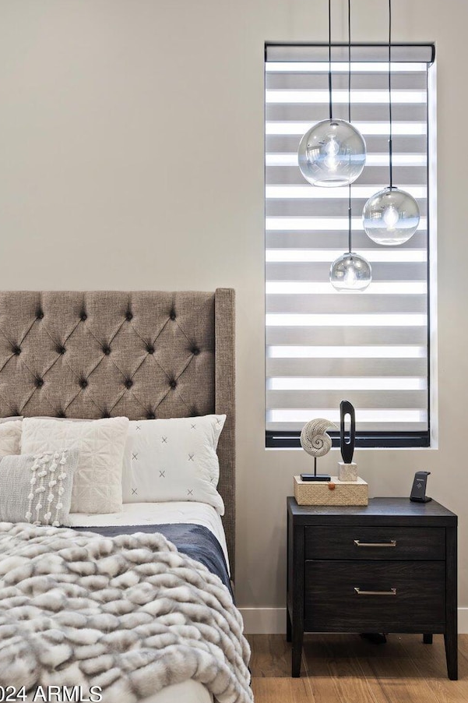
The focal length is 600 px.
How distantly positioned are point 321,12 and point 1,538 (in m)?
2.54

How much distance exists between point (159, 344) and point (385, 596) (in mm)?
1341

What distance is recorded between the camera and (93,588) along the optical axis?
1262 millimetres

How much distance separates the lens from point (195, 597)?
1.30 meters

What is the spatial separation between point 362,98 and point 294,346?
121 centimetres

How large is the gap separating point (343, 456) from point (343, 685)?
839 millimetres

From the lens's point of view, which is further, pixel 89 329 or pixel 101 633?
pixel 89 329

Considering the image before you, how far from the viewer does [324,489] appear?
2.40m

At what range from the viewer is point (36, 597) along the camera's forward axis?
1184 millimetres

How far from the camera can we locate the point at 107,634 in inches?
44.5

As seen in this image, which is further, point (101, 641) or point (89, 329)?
point (89, 329)

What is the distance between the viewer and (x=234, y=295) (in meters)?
2.57

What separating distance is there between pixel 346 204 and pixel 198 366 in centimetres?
104

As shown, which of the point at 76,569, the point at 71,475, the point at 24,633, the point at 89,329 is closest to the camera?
the point at 24,633

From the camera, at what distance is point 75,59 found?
273 cm

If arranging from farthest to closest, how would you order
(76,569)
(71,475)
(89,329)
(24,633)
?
1. (89,329)
2. (71,475)
3. (76,569)
4. (24,633)

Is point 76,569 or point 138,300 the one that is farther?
point 138,300

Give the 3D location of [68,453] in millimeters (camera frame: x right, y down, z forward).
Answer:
(-567, 352, 2058)

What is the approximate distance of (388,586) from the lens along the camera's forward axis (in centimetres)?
226

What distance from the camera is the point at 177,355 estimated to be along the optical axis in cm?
258

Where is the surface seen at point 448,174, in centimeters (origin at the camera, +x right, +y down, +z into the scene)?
(98, -80, 275)

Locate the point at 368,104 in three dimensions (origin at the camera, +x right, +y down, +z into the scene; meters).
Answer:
(0.63, -1.16, 2.83)

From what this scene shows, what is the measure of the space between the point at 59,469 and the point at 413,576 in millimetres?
1359
